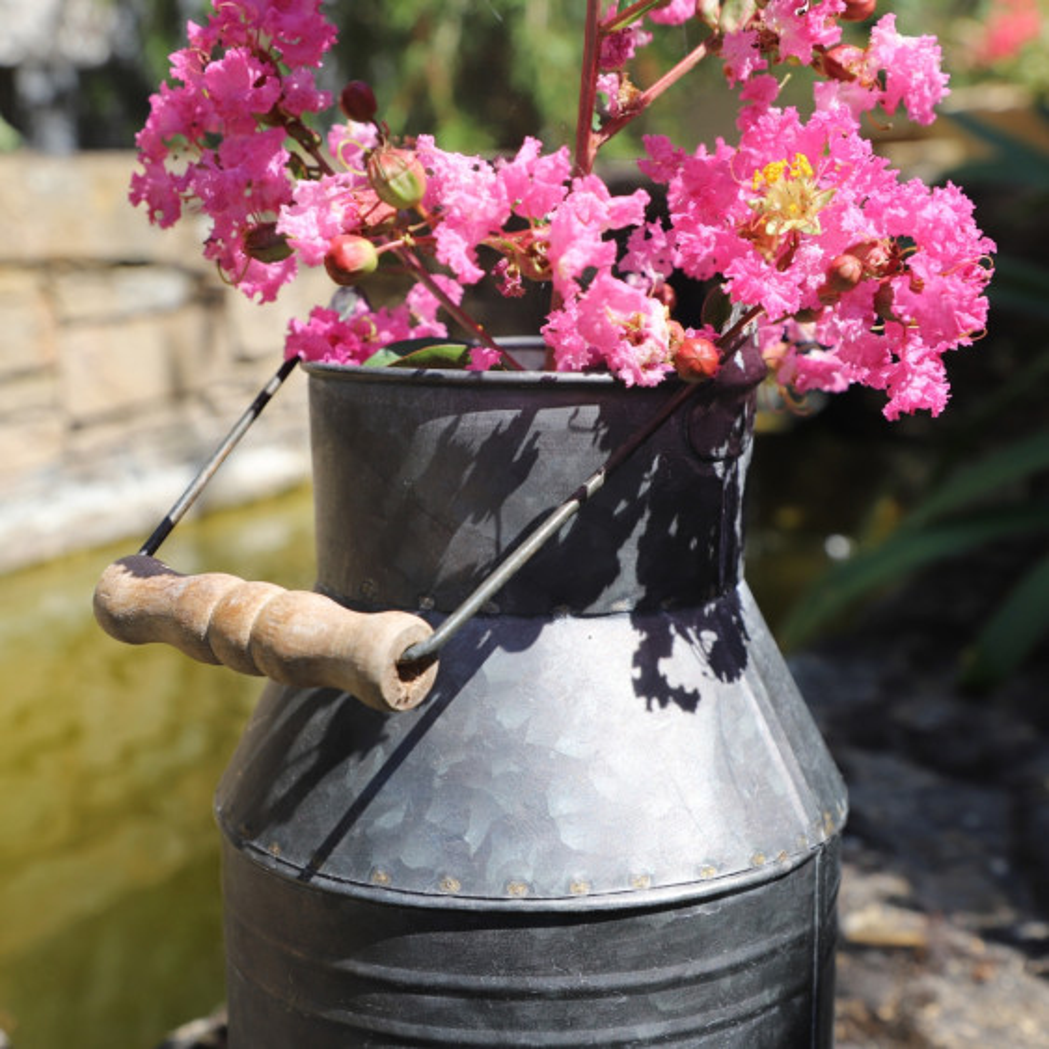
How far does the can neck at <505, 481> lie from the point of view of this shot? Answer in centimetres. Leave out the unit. 53.8
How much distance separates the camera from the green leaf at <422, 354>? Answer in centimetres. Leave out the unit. 55.7
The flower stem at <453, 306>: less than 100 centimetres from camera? yes
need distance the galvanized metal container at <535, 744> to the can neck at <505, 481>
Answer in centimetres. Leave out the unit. 6.7
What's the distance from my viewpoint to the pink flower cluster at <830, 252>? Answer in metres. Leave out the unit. 0.508
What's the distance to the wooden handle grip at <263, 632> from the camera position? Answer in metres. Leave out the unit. 0.508
